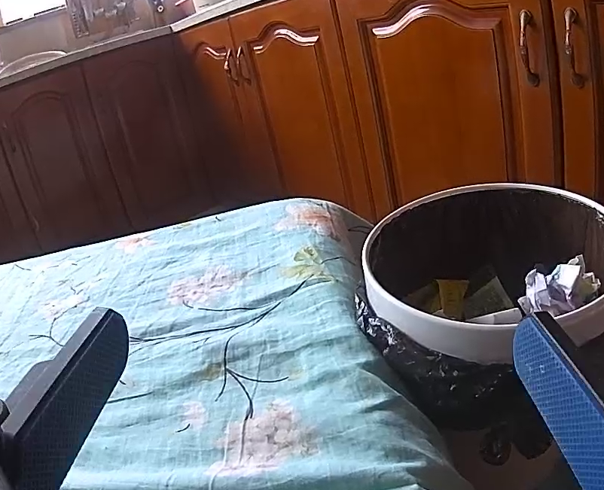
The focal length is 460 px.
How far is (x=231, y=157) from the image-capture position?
5.240ft

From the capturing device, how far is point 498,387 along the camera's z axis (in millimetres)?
250

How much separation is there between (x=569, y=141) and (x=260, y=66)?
0.861 m

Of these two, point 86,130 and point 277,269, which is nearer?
point 277,269

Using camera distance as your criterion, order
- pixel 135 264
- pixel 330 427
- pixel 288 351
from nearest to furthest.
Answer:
pixel 330 427, pixel 288 351, pixel 135 264

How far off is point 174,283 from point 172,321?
71mm

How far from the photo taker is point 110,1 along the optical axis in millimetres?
1720

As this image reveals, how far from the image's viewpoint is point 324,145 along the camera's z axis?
3.741ft

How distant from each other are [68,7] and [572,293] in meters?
2.112

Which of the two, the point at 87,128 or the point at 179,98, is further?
the point at 179,98

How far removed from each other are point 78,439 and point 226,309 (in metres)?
0.304

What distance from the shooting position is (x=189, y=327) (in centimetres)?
37.4

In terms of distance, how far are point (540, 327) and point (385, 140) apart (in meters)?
0.900

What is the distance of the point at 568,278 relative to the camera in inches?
11.49

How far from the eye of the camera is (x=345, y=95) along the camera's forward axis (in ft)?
3.238

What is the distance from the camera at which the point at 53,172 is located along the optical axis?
149.0cm

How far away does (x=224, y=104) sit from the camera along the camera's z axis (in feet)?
4.836

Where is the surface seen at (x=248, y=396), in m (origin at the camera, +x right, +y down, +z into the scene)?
(-0.035, 0.100, 0.291)

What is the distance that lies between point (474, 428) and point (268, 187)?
4.149 feet

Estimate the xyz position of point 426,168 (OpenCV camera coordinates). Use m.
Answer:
(0.250, -0.151, 0.898)

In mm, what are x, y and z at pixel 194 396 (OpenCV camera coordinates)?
(-73, 105, 301)

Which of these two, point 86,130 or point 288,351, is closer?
point 288,351

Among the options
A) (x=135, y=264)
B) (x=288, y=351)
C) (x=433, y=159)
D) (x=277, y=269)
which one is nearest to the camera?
(x=288, y=351)
